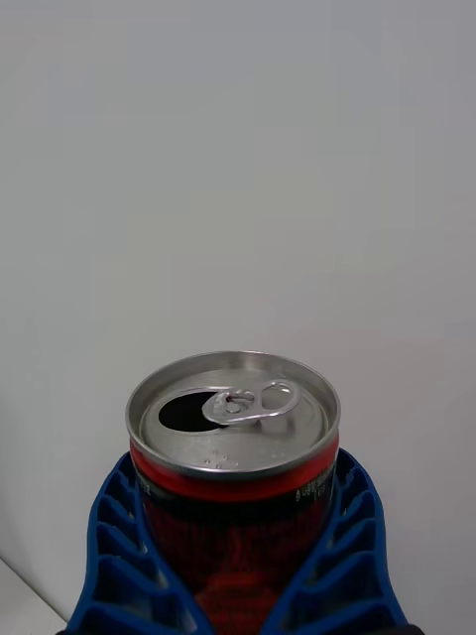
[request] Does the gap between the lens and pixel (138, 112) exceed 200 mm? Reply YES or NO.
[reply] YES
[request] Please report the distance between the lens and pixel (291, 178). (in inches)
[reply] approx. 8.8 in
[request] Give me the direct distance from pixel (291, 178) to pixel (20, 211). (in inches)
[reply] approx. 11.1 in
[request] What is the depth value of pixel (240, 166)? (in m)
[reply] approx. 0.237 m
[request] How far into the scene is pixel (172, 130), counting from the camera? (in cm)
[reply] approx. 26.5 cm
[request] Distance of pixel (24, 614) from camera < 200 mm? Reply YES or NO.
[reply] NO
